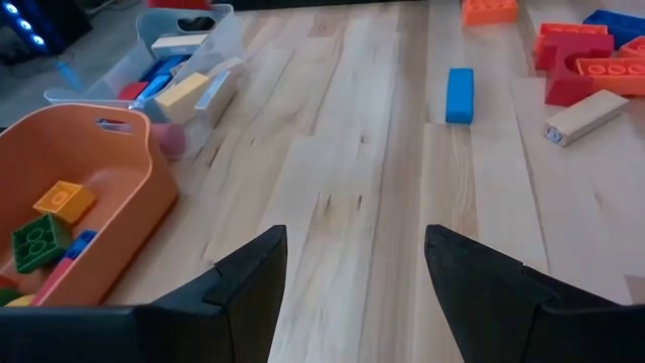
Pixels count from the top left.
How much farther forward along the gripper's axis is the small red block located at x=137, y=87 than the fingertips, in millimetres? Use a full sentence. Ignoring sideways offset, the small red block located at x=137, y=87 is ahead of the fingertips along the approach axis by 309 millimetres.
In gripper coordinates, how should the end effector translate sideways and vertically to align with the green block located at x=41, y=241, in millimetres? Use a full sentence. In the gripper frame, pointing the fingers straight at the green block located at x=41, y=241 calls for a shift of 246 millimetres to the left and 81 millimetres down.
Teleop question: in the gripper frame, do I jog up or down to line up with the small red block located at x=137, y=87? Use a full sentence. In gripper coordinates, pointing straight at the small red block located at x=137, y=87 requires the gripper to move up.
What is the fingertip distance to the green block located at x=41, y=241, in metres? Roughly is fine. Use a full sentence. The green block located at x=41, y=241 lies roughly 0.29 metres from the fingertips.
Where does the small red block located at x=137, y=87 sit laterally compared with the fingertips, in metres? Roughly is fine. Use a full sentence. The side-to-side move that centers the gripper on the small red block located at x=137, y=87 is 0.24 metres to the left.
